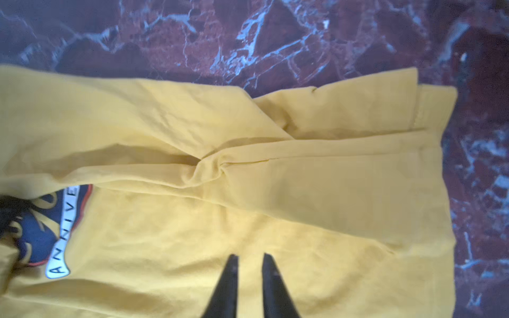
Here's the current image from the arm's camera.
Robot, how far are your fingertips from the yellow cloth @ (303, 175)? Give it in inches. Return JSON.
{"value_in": 2.6}
